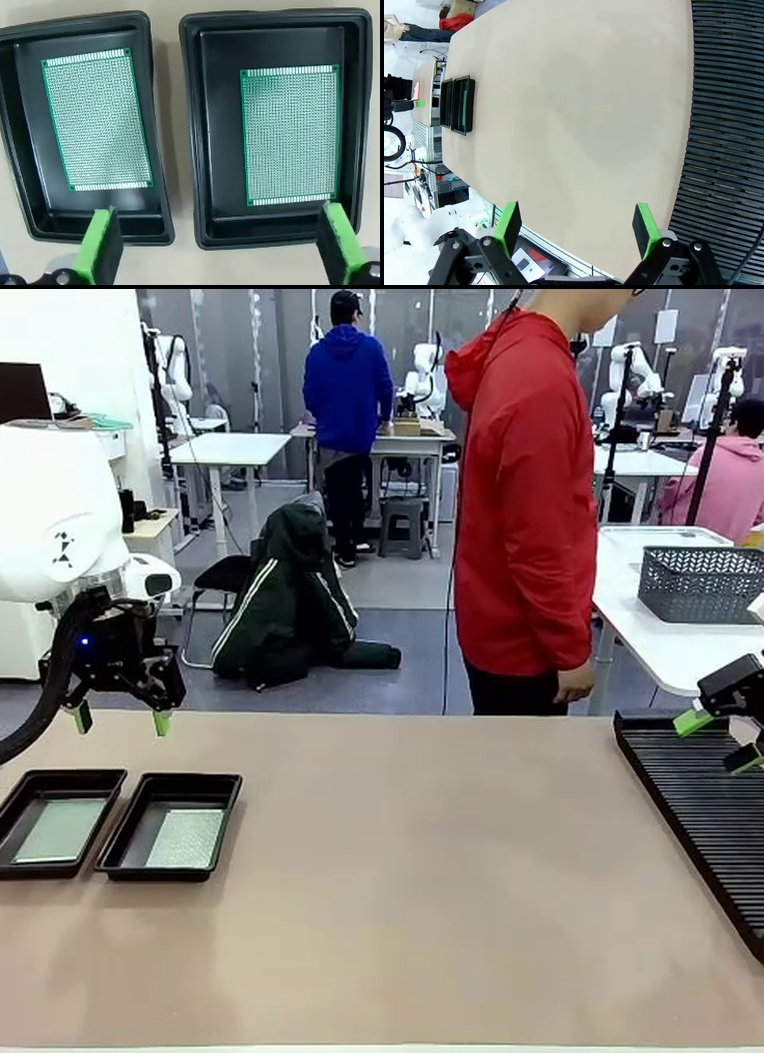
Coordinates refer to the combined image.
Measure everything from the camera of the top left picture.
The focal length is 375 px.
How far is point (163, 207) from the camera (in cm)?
28.9
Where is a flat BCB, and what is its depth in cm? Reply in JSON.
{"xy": [96, 120], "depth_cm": 29.9}
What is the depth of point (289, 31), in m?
0.282
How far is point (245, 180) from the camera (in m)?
0.313
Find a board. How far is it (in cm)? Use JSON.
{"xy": [291, 134], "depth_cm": 30.3}
